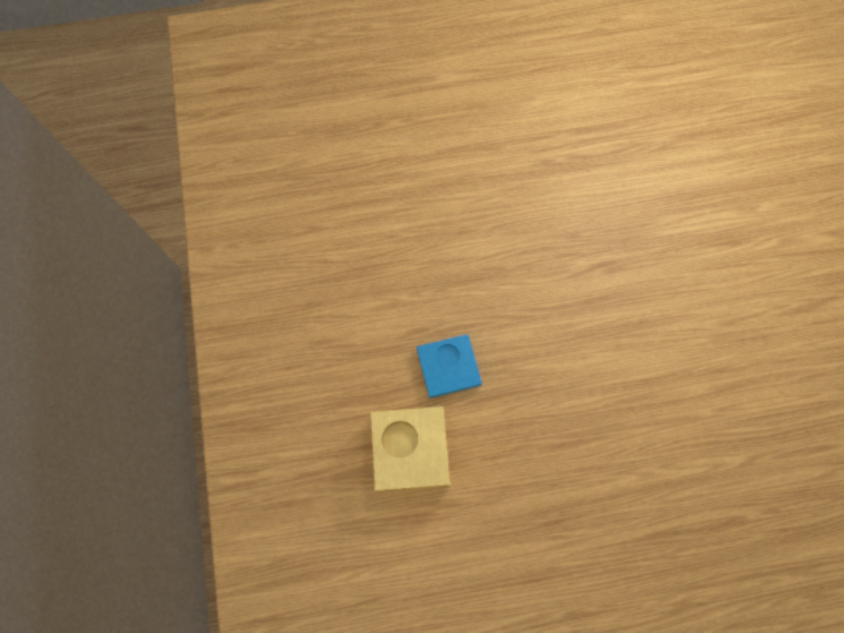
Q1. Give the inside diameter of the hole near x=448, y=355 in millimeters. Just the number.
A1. 27

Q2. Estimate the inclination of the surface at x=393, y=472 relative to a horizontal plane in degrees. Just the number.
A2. 0

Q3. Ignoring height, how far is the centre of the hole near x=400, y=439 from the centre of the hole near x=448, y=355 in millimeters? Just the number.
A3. 113

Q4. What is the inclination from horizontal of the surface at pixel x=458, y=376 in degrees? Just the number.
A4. 0

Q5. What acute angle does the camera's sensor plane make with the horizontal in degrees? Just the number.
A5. 17

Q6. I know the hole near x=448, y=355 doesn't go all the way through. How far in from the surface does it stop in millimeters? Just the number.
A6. 6

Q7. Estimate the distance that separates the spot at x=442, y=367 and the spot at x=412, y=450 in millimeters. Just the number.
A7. 101

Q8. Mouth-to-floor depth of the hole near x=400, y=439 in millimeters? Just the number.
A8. 22

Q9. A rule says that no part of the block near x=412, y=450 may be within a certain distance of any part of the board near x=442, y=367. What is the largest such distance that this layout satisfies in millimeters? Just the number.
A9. 16

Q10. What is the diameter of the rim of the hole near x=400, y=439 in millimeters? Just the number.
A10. 40

